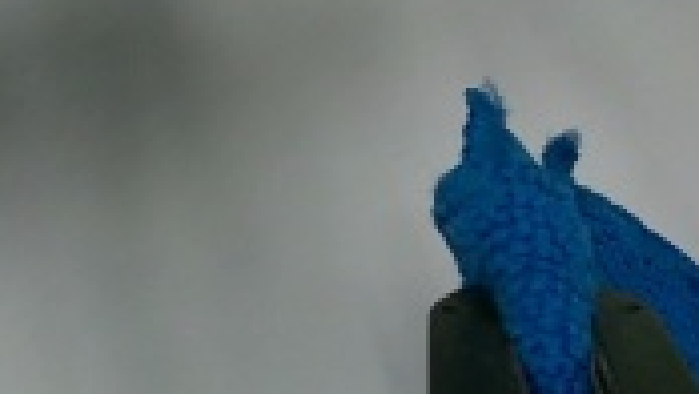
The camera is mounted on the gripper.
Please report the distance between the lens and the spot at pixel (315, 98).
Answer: Approximately 7.8 in.
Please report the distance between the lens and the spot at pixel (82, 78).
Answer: Approximately 8.6 in.
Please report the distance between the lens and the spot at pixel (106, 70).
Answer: Approximately 8.6 in.
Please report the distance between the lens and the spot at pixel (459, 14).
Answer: Approximately 8.0 in.
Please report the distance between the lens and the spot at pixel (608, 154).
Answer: Approximately 6.7 in.
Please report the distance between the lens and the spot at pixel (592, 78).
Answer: Approximately 7.2 in.
